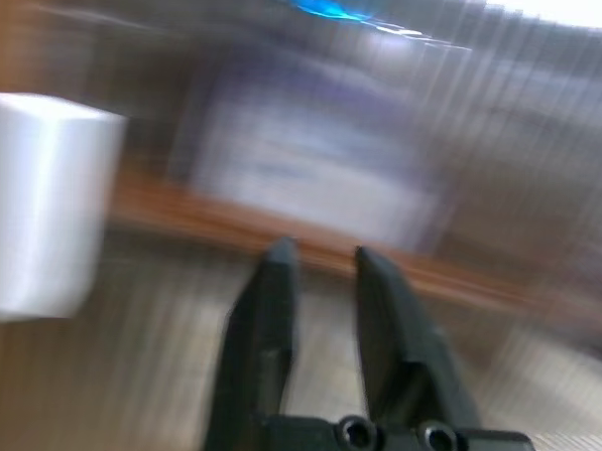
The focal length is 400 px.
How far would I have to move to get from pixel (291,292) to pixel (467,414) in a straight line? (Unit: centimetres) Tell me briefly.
They're about 3.9 cm apart.
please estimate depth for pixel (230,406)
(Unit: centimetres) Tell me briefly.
6.2 cm, roughly.
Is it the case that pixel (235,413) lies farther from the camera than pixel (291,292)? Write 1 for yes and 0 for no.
0
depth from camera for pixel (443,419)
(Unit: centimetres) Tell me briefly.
6.7 cm, roughly.
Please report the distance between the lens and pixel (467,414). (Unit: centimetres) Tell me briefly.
6.6 cm, roughly.
